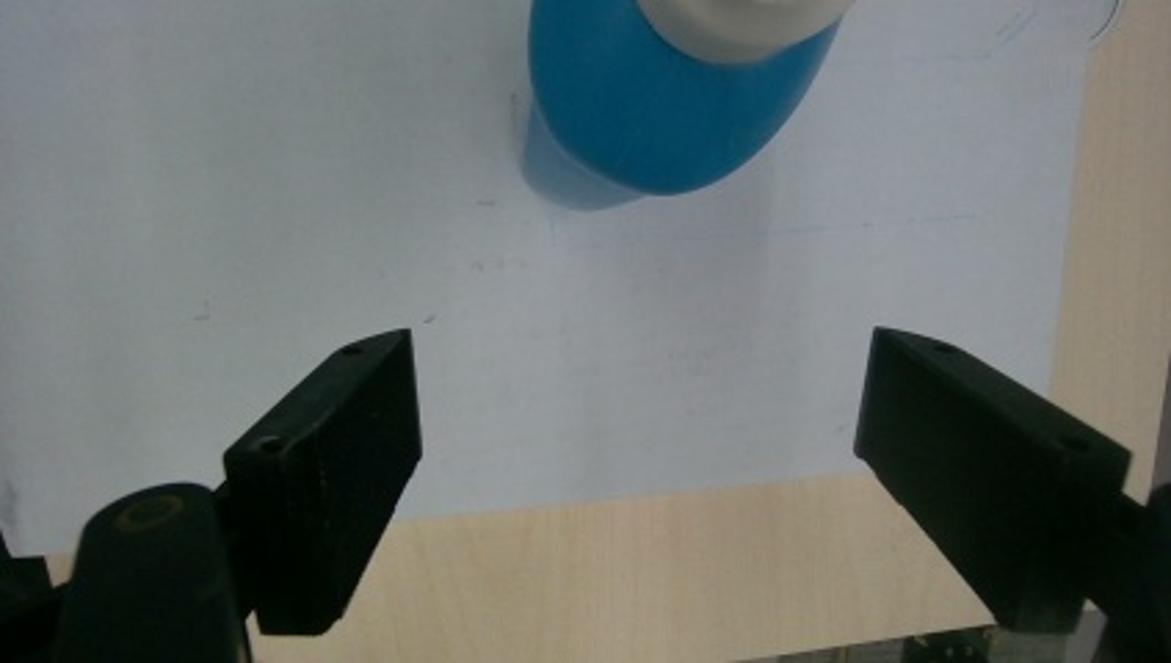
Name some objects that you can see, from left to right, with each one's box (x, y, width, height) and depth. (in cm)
white paper sheet: [0, 0, 1099, 552], 24.1 cm
blue bottle: [525, 0, 326, 210], 9.4 cm

